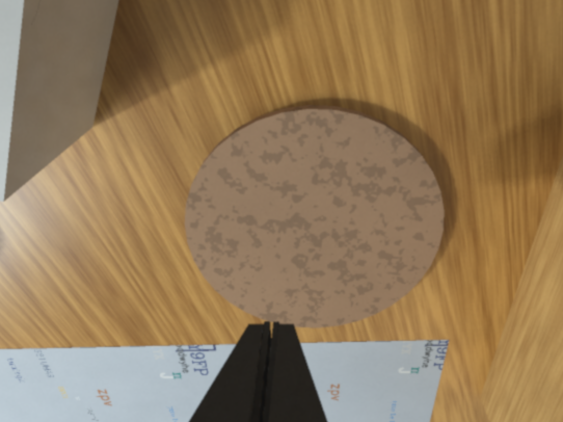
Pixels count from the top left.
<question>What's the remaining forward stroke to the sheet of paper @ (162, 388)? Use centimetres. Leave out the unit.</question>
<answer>5.0</answer>
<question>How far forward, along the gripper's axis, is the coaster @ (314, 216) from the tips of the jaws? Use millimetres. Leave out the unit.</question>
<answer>48</answer>
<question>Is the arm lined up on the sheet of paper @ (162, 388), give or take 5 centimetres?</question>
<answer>no</answer>
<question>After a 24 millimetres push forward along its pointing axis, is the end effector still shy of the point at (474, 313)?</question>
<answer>yes</answer>
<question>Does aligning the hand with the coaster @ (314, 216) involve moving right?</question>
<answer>yes</answer>
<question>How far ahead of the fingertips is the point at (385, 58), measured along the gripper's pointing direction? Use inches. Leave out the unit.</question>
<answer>2.1</answer>
